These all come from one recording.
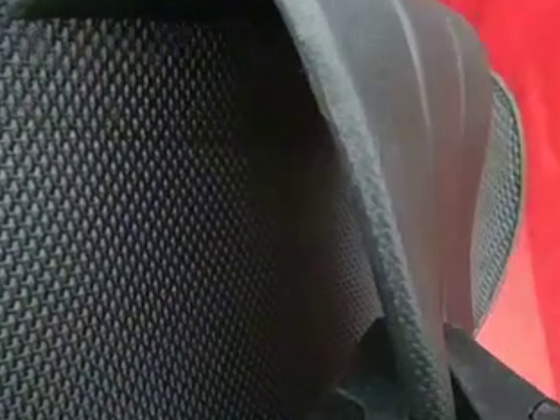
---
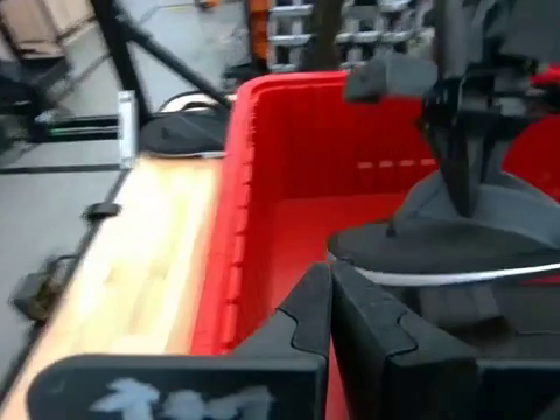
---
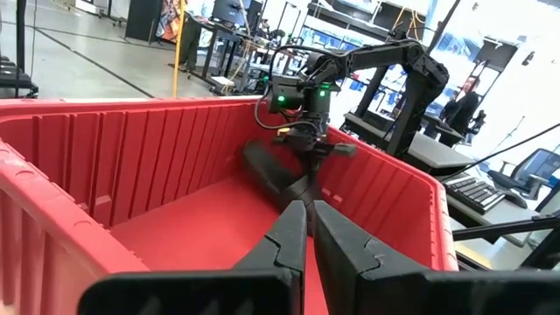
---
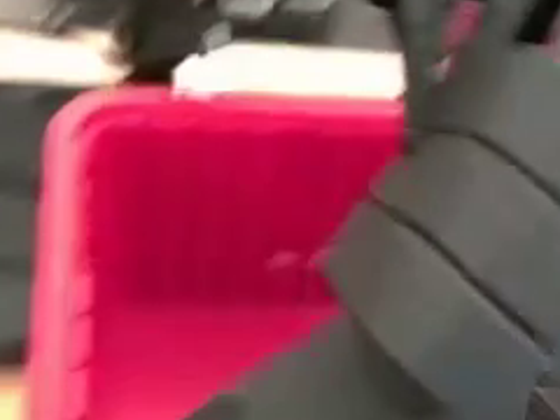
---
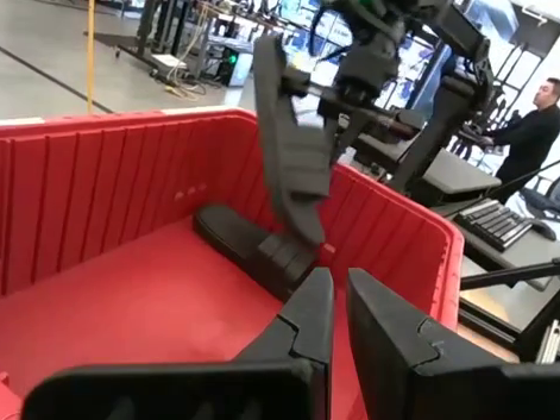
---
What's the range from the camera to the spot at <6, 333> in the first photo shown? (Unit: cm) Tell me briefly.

About 12.0 centimetres.

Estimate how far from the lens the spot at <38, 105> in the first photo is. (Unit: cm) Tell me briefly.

Its depth is about 11.7 centimetres.

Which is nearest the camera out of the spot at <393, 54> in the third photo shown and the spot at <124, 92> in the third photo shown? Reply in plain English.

The spot at <393, 54> in the third photo shown, I think.

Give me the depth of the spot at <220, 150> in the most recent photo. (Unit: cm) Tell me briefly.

64.2 centimetres or so.

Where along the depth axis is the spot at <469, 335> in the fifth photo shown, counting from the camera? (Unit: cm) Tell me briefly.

The depth is 73.3 centimetres.

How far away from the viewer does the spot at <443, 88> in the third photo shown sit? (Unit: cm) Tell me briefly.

Its depth is about 60.7 centimetres.

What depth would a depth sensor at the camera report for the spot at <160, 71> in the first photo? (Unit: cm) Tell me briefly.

12.0 centimetres, roughly.

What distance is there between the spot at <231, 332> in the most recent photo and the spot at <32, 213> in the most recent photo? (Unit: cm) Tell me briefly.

I'd say 25.4 centimetres.

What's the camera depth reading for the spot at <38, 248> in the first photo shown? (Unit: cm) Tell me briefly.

Approximately 12.1 centimetres.

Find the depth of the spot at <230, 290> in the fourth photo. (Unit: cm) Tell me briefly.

Maybe 64.7 centimetres.

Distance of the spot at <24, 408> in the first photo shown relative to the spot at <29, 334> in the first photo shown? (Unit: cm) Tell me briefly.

Around 1.5 centimetres.

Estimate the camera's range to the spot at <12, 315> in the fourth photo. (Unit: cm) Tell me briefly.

Around 58.3 centimetres.

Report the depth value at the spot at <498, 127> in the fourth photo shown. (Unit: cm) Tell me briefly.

Roughly 21.3 centimetres from the viewpoint.

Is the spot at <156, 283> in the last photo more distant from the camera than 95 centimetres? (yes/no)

No.

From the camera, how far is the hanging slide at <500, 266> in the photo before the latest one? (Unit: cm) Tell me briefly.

20.7 centimetres, roughly.

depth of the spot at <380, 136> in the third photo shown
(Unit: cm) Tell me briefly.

The depth is 117.8 centimetres.

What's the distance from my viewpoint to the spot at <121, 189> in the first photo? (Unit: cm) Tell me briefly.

About 12.3 centimetres.

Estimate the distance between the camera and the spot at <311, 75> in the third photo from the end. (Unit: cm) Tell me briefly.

That's 54.0 centimetres.

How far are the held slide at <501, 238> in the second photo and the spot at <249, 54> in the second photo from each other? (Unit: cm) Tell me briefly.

About 287.1 centimetres.

